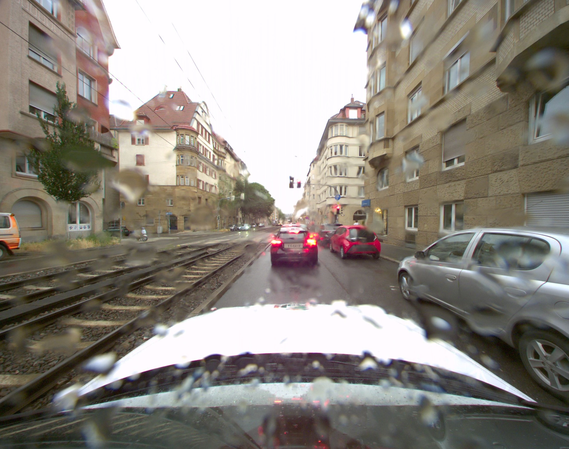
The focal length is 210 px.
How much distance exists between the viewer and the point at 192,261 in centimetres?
857

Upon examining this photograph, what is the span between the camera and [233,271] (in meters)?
6.94

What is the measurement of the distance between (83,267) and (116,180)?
39507 mm

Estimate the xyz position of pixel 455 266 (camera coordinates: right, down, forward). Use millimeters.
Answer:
(2370, 609, 3020)

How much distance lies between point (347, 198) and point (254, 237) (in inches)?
720

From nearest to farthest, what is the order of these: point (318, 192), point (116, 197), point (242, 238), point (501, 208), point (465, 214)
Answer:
point (501, 208)
point (465, 214)
point (242, 238)
point (116, 197)
point (318, 192)

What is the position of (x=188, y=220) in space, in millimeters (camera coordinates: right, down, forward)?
(-20456, -559, 43485)

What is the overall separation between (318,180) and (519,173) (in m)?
42.9

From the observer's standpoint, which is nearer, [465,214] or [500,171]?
[500,171]

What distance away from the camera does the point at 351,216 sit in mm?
34235

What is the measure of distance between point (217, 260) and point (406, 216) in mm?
10865

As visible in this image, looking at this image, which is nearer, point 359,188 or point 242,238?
point 242,238

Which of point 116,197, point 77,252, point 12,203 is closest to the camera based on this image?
point 77,252

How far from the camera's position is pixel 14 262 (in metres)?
8.71

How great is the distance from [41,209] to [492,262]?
22.4m

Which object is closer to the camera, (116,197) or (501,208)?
(501,208)

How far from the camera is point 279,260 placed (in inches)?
300

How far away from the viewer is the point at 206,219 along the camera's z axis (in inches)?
1615

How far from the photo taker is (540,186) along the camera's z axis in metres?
5.75

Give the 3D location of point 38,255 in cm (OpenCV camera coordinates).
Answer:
(-1188, 150, 1012)

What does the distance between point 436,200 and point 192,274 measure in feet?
35.3

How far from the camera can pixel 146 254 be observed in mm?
10271

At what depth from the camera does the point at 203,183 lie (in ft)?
132
